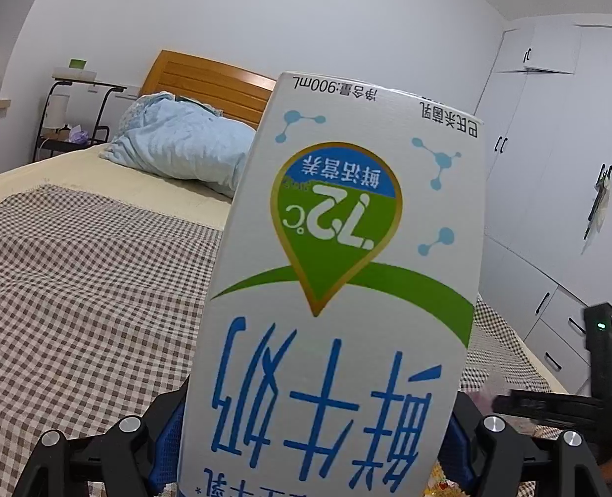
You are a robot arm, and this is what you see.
The camera depth at pixel (94, 444) is 2.3 inches.
The camera is separated from pixel (282, 151) by 3.5 inches.
The distance between the camera and pixel (555, 359) comes out to 39.3 inches.
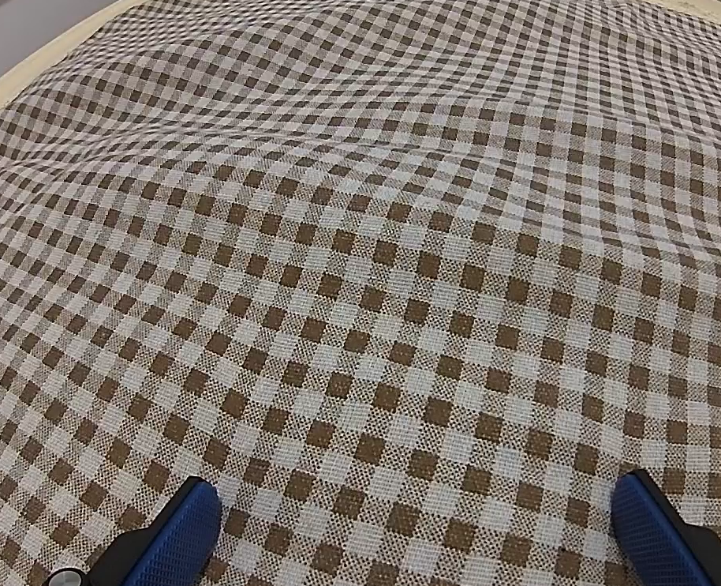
The camera depth at pixel (117, 448) is 4.5 inches.
The camera is separated from pixel (362, 342) by 4.8 inches.
The distance between the camera and pixel (459, 211) comes out to 5.6 inches.
